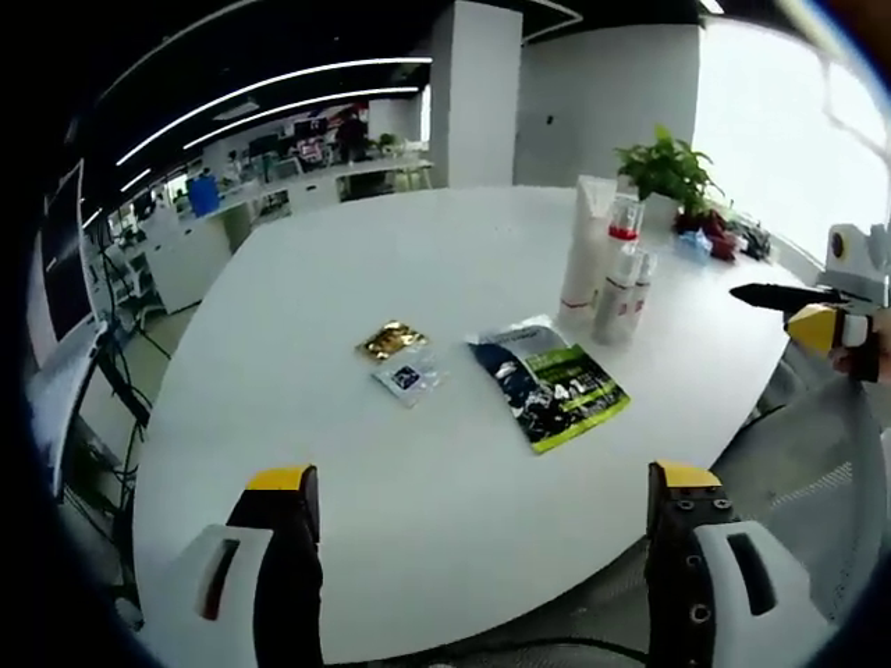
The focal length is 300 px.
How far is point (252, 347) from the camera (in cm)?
31.8
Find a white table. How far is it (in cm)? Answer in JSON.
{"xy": [347, 251], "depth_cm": 55.3}
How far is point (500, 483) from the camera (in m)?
0.210
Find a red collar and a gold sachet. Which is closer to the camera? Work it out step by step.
Red collar: at (621, 235), depth ≈ 30.3 cm
Gold sachet: at (389, 340), depth ≈ 33.6 cm
Comparison: 30.3 < 33.6
Closer to the camera: red collar
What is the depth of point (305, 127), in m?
3.052
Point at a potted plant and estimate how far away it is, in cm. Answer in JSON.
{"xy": [668, 167], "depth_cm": 69.3}
